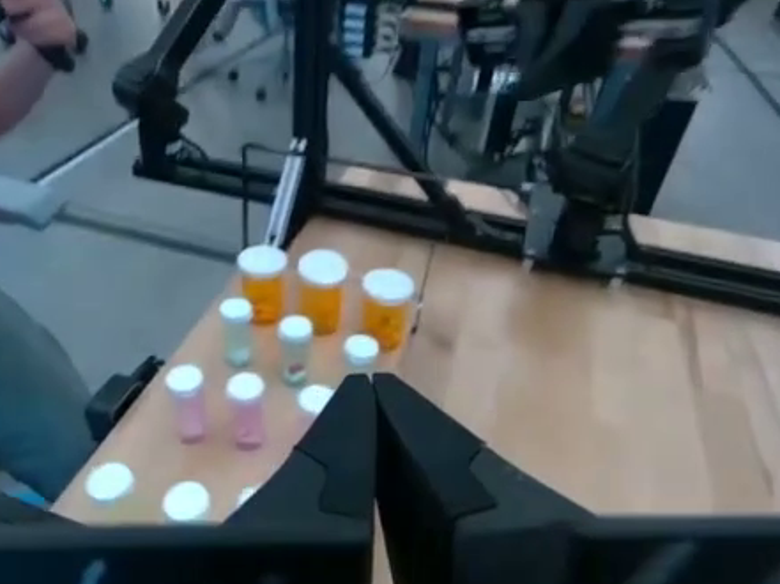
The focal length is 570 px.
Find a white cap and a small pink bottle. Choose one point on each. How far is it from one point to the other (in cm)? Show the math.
White cap: pixel (188, 498), depth ~ 34.2 cm
Small pink bottle: pixel (246, 384), depth ~ 41.6 cm
Gap across the image ~ 6.3 cm
Depth gap = 41.6 - 34.2 = 7.4 cm
Straight-line distance = sqrt(gap across the image**2 + depth gap**2) = sqrt(6.3**2 + 7.4**2) = 9.7 cm
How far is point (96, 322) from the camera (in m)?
1.87
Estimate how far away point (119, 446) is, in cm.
44.3
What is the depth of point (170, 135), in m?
0.87
